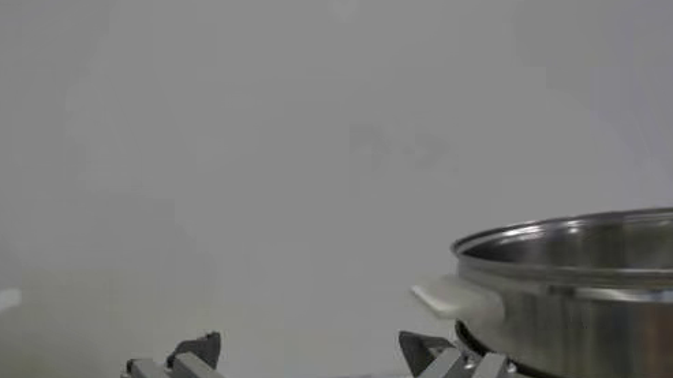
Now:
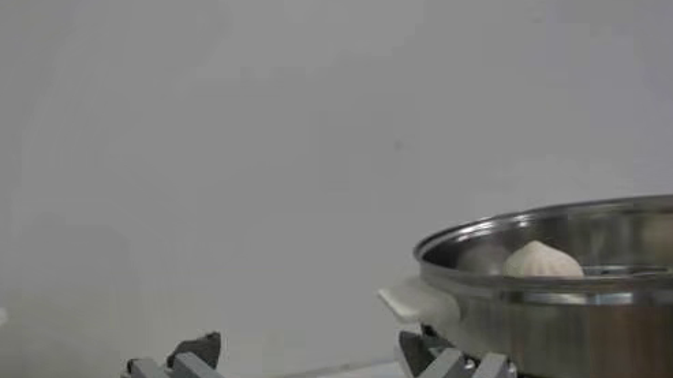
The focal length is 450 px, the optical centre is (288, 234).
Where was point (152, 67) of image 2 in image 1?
[185, 56]
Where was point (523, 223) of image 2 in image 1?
[574, 229]
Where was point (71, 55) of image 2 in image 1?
[107, 40]
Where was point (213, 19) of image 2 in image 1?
[250, 10]
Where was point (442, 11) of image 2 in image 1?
[488, 10]
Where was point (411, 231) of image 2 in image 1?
[443, 238]
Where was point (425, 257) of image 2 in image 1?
[466, 252]
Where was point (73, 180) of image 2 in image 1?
[99, 166]
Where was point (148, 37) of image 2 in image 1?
[183, 26]
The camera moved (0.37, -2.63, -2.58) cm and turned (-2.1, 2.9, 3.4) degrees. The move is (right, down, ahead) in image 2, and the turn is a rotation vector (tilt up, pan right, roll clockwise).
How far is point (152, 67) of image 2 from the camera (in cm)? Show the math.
Match in image 1: (185, 56)
Lens distortion: small
Without the rotation = (185, 56) rotated by (2.1, -2.9, -3.4) degrees = (148, 41)
Disparity in y = 41 - 67 = -26 px
Pixels from centre = 41 - 234 = -193 px
Depth = (focal length × move down - pixels from centre × move ahead) / disparity = (450 × (-2.63) - (-193) × (-2.58)) / (-26) = (-1183.5 - 497.94) / (-26) = -1681.44 / (-26) = 64.7 cm
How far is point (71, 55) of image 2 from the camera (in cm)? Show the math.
Match in image 1: (107, 40)
Lens distortion: small
Without the rotation = (107, 40) rotated by (2.1, -2.9, -3.4) degrees = (64, 28)
Disparity in y = 28 - 55 = -27 px
Pixels from centre = 28 - 234 = -206 px
Depth = (focal length × move down - pixels from centre × move ahead) / disparity = (450 × (-2.63) - (-206) × (-2.58)) / (-27) = (-1183.5 - 531.48) / (-27) = -1714.98 / (-27) = 63.5 cm
